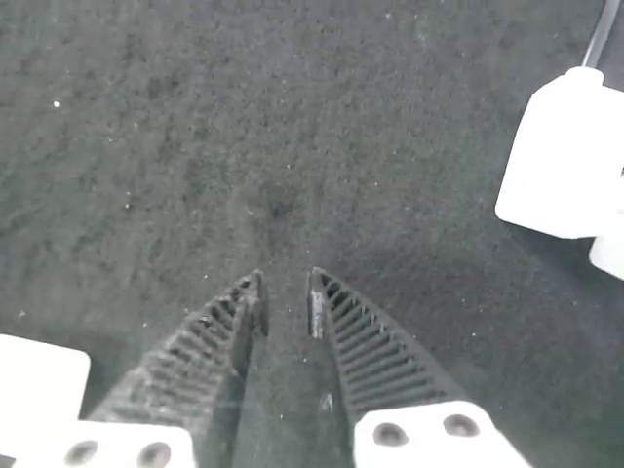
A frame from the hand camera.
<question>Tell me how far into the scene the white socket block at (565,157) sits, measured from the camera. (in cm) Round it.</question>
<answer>Approximately 15 cm.</answer>
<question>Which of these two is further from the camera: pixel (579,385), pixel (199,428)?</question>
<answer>Pixel (579,385).</answer>
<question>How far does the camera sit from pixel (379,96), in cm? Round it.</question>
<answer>Approximately 16 cm.</answer>
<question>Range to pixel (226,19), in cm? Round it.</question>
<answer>Approximately 16 cm.</answer>
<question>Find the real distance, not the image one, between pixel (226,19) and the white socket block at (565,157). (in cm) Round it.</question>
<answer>Approximately 13 cm.</answer>
